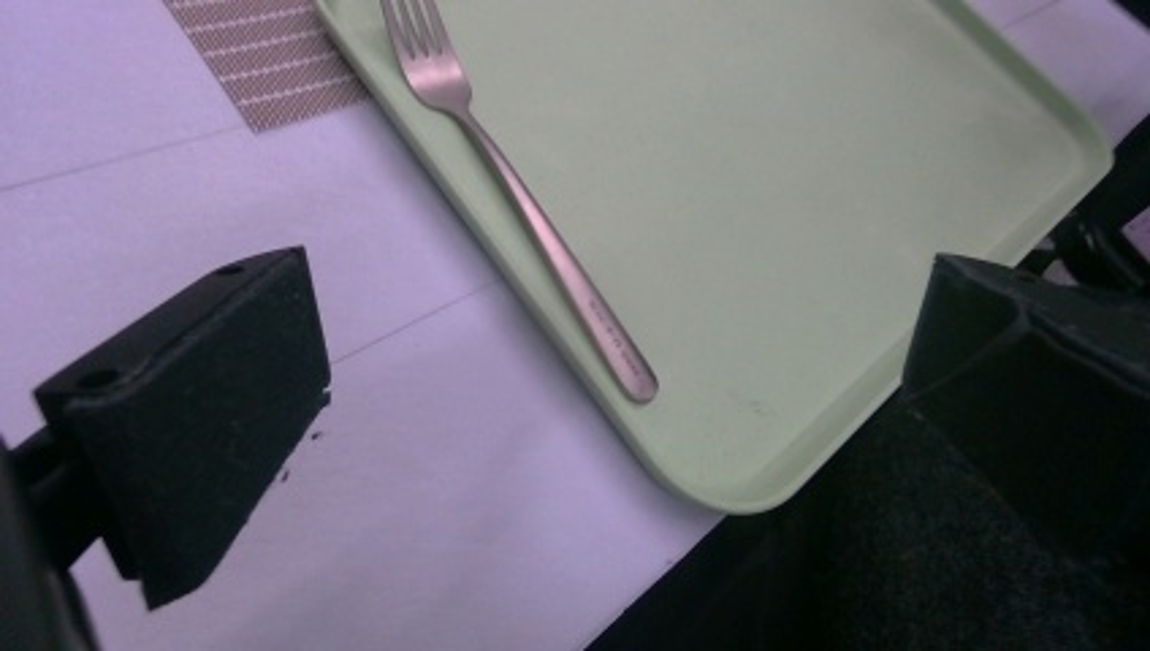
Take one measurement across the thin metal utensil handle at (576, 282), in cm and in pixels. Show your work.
Physical size ≈ 12.7 cm
Edge pixels: (473, 117), (650, 401)
Size in the image = √((650 − 473)² + (401 − 117)²) = 335 px
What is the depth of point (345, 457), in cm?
16.4
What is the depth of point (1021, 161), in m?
0.33
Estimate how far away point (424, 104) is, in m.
0.23
